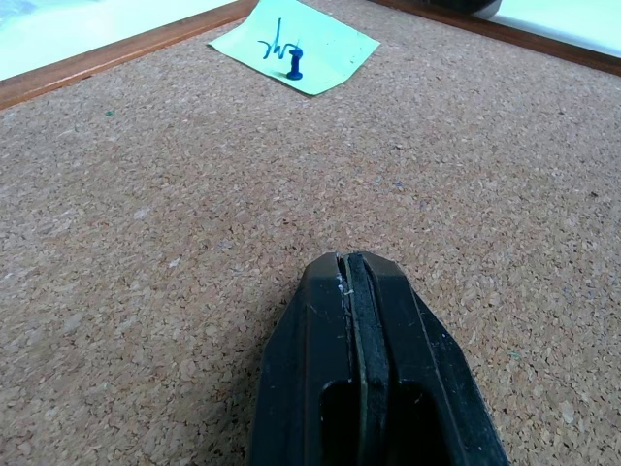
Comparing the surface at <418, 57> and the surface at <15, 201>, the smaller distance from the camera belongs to the surface at <15, 201>.
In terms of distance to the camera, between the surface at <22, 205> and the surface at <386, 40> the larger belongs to the surface at <386, 40>.
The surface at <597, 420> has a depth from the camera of 87 mm.
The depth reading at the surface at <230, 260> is 112 mm.
